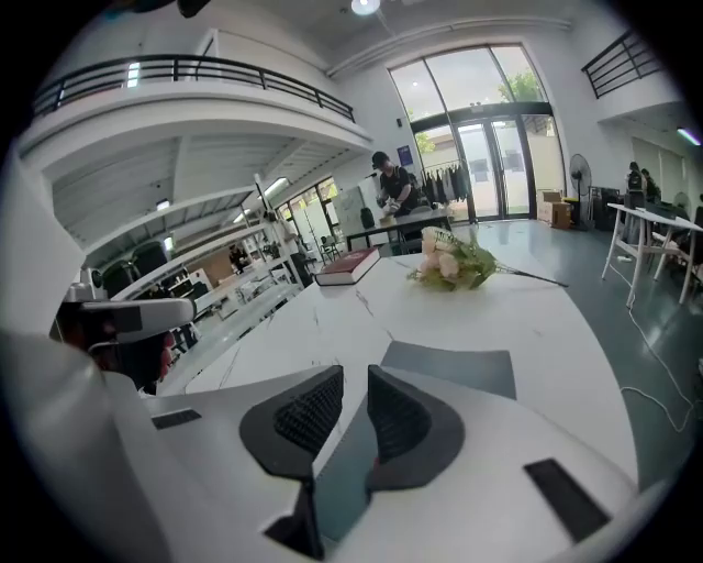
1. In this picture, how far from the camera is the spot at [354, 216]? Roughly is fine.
4.4 m.
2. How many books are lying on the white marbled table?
There is one book on the table.
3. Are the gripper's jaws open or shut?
Slightly open
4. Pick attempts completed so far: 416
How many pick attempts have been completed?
416 pick attempts
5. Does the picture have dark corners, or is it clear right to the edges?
The corners are dark, as the wide-angle lens leaves a rounded black border.
